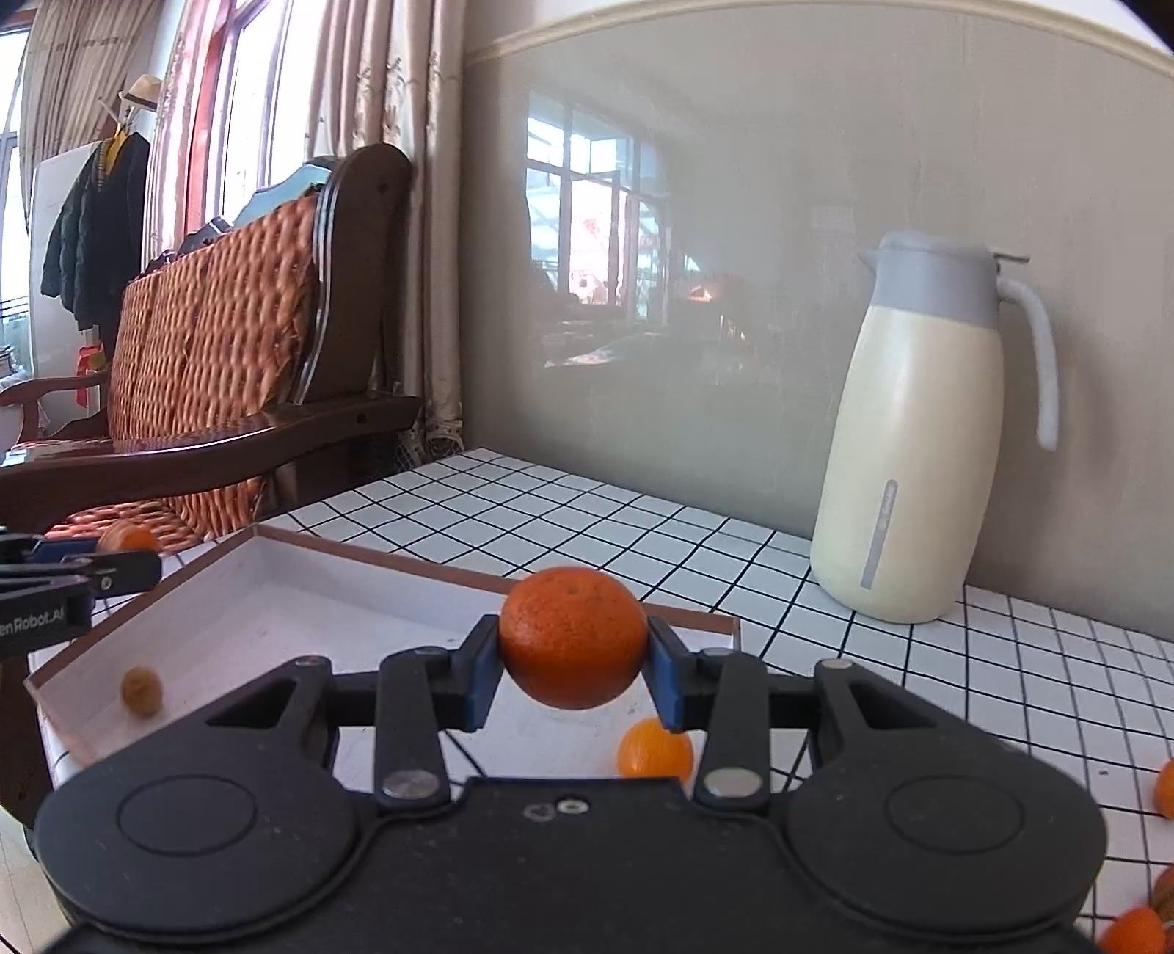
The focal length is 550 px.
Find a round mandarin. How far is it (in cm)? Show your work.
Location: (573, 635)
Edge pixels: (500, 638), (647, 638)
Apparent size = 647 − 500 = 147 px
Physical size ≈ 3.4 cm
Distance from the camera = focal length × physical size / apparent size = 550 × 3.4 / 147 = 12.7 cm
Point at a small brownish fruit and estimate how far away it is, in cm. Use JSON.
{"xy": [141, 688], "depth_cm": 21.9}
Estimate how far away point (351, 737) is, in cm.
23.6
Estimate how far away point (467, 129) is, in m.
0.62
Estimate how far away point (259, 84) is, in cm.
111.8
